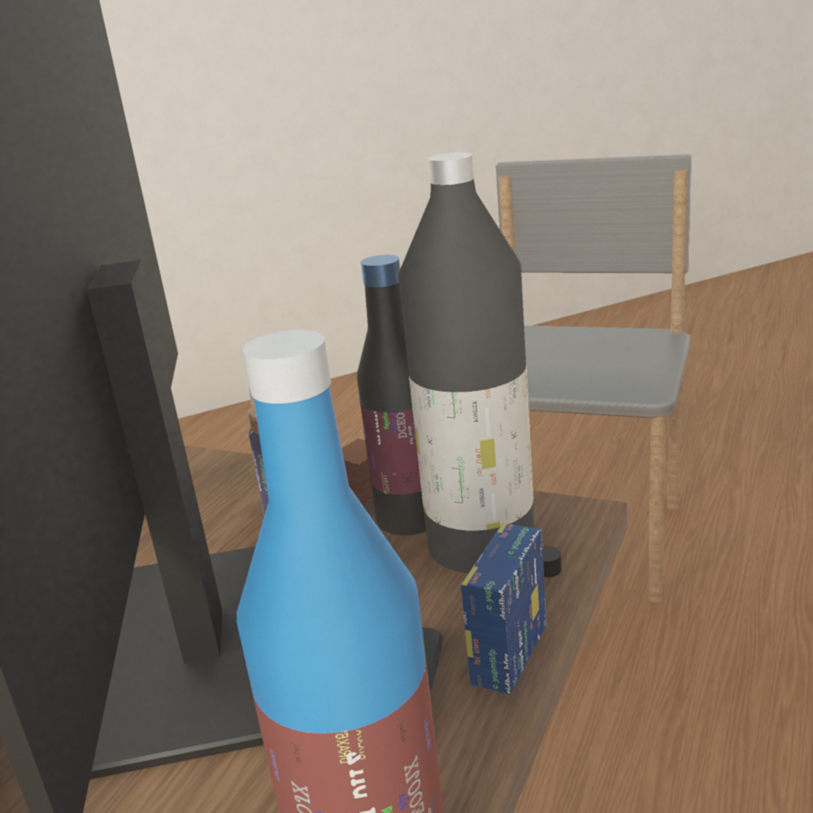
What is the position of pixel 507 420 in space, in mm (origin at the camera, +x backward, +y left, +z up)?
(-650, -74, -10)

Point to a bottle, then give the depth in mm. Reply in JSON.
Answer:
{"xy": [329, 612], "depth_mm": 341}

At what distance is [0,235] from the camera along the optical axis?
37.4cm

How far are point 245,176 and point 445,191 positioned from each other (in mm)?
2376

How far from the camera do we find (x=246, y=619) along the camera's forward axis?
35.7 centimetres

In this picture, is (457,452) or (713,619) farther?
(713,619)

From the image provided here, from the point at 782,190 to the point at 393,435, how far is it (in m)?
3.598

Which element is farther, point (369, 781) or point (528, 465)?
point (528, 465)

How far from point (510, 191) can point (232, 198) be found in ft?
3.806

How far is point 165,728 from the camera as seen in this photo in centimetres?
56.4

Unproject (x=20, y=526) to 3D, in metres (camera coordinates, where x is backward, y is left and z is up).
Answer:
(-0.342, 0.147, -0.046)

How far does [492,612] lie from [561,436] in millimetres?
2106

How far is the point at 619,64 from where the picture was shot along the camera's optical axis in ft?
10.713

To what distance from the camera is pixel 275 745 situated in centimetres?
37.3

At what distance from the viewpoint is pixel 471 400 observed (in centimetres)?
63.5

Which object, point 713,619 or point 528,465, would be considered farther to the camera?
point 713,619

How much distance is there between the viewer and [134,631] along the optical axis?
0.659 m

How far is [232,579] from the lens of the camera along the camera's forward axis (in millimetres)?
707
